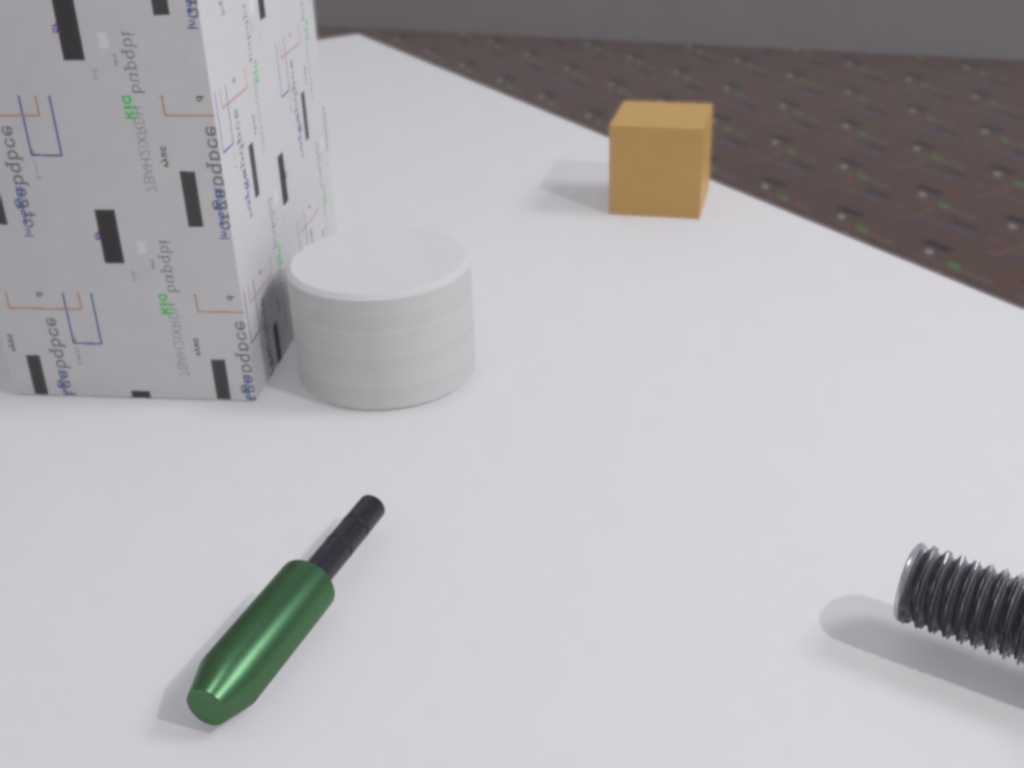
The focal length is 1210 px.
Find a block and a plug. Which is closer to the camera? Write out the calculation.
Block: pixel (659, 159), depth ≈ 42.4 cm
Plug: pixel (276, 622), depth ≈ 22.3 cm
Comparison: 22.3 < 42.4
Answer: plug
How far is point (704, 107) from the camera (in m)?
0.440
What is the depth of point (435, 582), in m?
0.250
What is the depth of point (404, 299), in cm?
30.0
